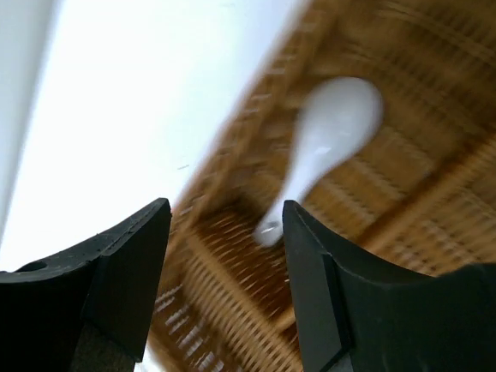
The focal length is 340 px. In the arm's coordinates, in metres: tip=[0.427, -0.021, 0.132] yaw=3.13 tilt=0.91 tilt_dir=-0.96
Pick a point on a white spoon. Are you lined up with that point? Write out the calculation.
White spoon: pixel (342, 115)
Where the gripper would land if it went straight down: (314, 173)
Offset right in the image ≈ 0.019 m
Offset up in the image ≈ 0.038 m
Image right, in the arm's axes = (cos(yaw), sin(yaw)) = (cos(3.13), sin(3.13)) = (-1.000, 0.012)
Image up, in the arm's axes = (-sin(yaw), cos(yaw)) = (-0.012, -1.000)
Move = offset right × image right + offset up × image up = 0.019 × (-1.000, 0.012) + 0.038 × (-0.012, -1.000) = (-0.019, -0.038) m
Target = tip + move = (0.427, -0.021) + (-0.019, -0.038) = (0.408, -0.059) m
Distance to move = √((-0.019)² + (-0.038)²) = 0.042 m
Lined up (within 0.02 m)? 0.042 ≥ 0.02, so no
